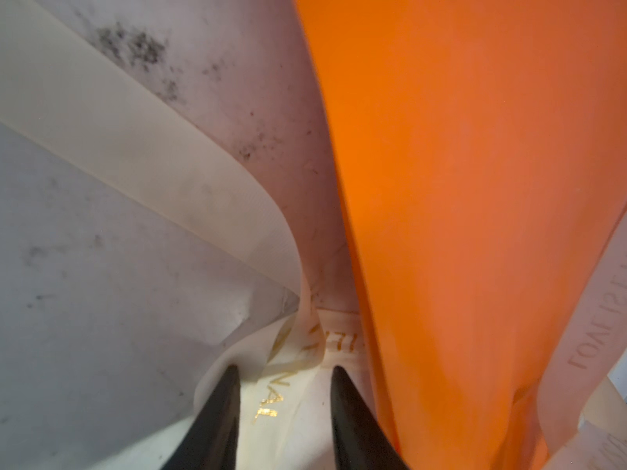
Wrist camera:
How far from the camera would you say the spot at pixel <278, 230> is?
The camera is separated from the spot at pixel <278, 230> by 9.3 cm.
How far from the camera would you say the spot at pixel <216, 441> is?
The camera is separated from the spot at pixel <216, 441> by 6.3 cm.
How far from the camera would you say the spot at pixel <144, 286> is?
The camera is separated from the spot at pixel <144, 286> by 7.4 cm.
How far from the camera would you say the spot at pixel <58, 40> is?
The camera is separated from the spot at pixel <58, 40> by 5.4 cm.
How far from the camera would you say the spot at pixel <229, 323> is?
The camera is separated from the spot at pixel <229, 323> by 9.1 cm.
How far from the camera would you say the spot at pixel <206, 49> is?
The camera is separated from the spot at pixel <206, 49> by 7.0 cm.
